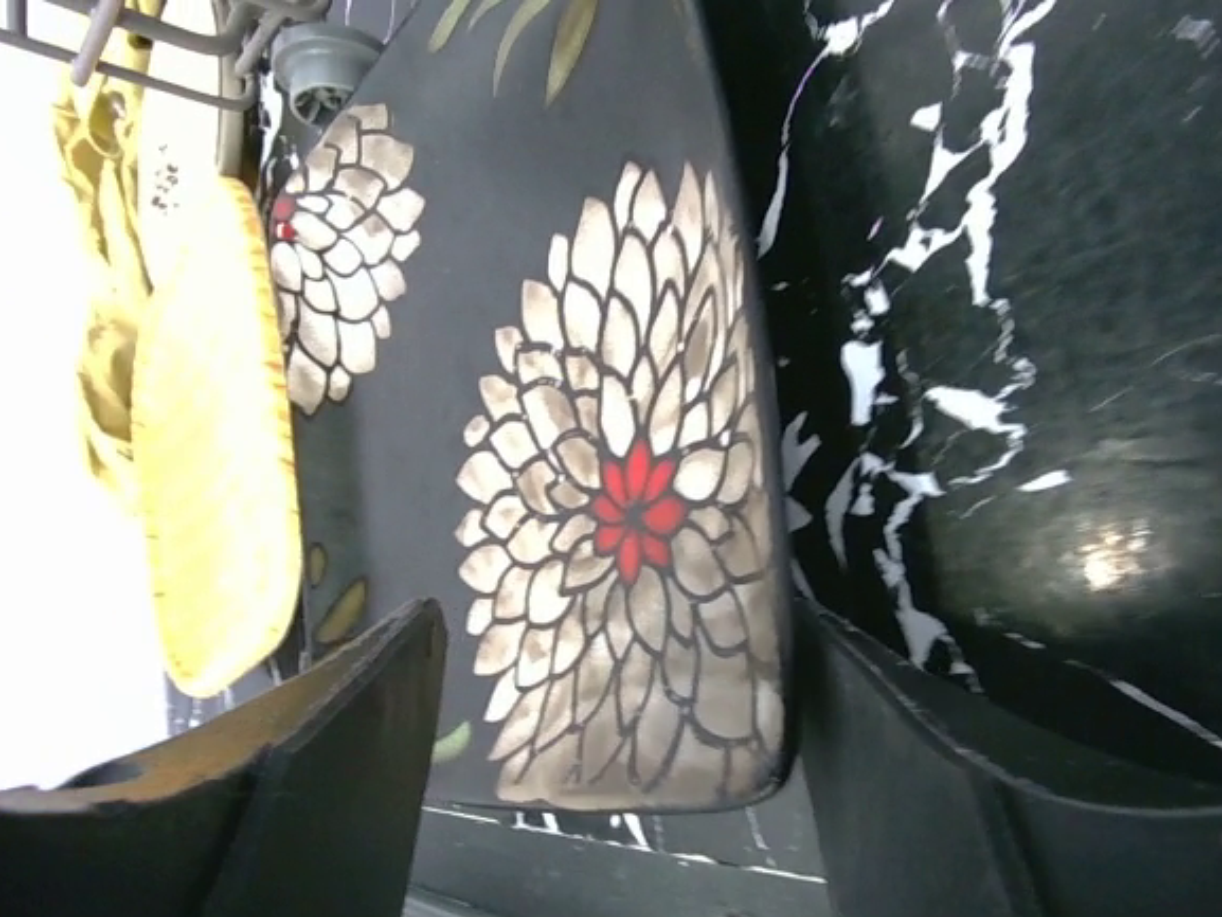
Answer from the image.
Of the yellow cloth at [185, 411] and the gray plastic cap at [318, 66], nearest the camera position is the gray plastic cap.
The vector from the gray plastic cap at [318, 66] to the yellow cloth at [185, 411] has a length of 22.6 cm.
